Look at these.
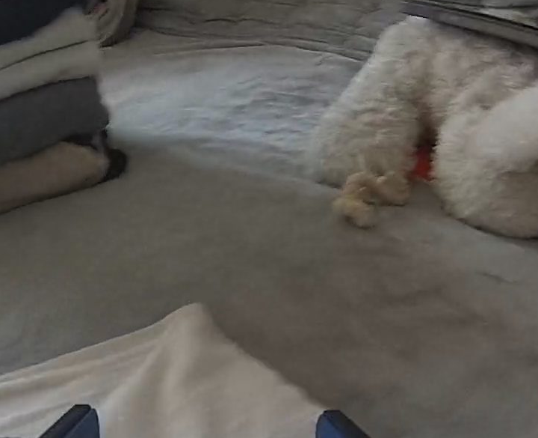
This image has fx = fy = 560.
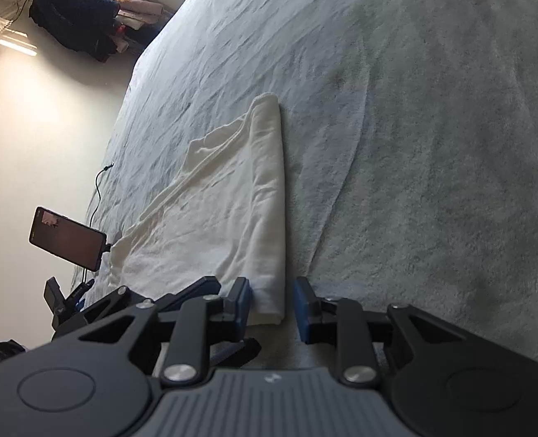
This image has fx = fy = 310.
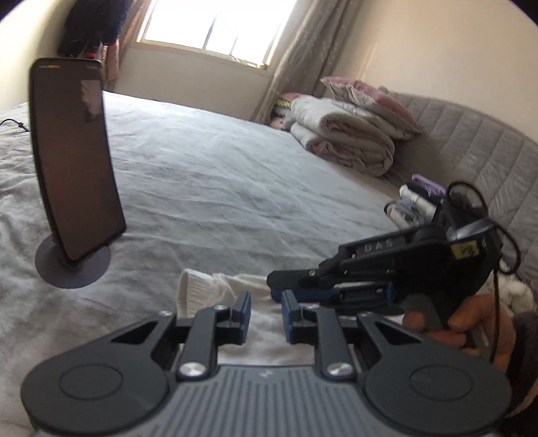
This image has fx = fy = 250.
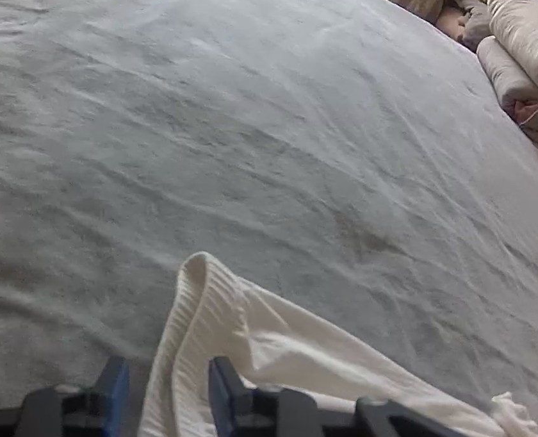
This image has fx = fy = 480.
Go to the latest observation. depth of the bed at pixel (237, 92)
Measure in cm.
43.6
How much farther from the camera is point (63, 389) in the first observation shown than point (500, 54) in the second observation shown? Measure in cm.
11.6
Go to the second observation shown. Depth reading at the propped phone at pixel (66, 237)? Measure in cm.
48.6
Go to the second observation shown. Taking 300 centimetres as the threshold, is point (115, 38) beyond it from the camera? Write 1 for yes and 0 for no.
0
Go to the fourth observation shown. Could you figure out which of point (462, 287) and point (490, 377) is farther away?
point (462, 287)
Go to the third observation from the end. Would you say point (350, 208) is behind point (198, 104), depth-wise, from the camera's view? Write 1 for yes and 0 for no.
0
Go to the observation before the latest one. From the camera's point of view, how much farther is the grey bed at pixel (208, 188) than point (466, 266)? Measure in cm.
27.9
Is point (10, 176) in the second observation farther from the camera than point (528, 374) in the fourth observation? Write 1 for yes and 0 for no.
1
